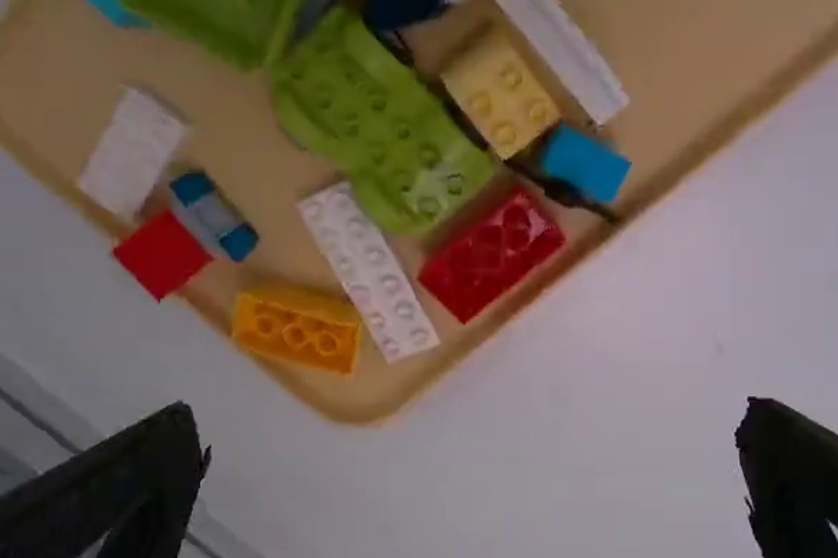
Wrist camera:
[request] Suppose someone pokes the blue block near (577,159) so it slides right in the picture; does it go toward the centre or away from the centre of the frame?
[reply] away from the centre
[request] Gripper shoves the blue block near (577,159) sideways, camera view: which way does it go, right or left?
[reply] right
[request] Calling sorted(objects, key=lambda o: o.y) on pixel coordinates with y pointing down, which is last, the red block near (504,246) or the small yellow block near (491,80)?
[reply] the red block
